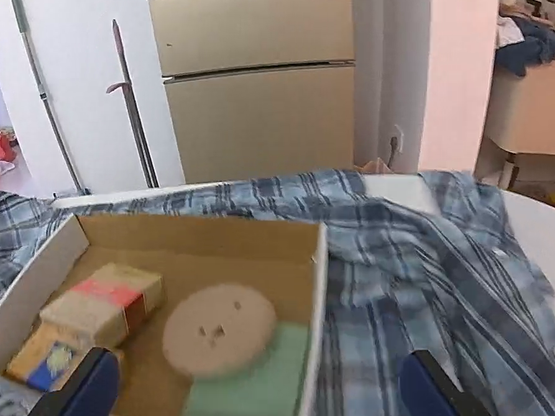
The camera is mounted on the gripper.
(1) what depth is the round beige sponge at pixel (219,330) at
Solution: 9.9 inches.
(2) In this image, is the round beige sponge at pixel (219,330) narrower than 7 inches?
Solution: Yes.
